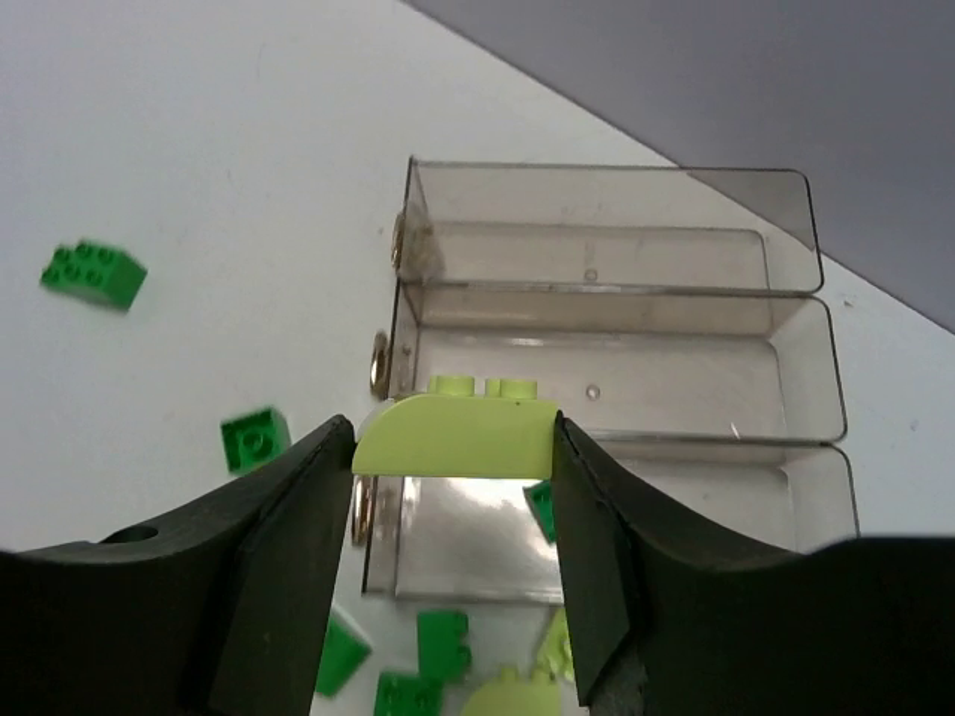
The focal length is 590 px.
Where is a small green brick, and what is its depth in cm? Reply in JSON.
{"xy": [442, 655], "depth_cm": 28.1}
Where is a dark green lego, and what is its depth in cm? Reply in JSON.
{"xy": [100, 275], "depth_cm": 36.3}
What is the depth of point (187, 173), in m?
0.423
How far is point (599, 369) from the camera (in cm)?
35.7
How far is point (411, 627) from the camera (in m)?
0.315
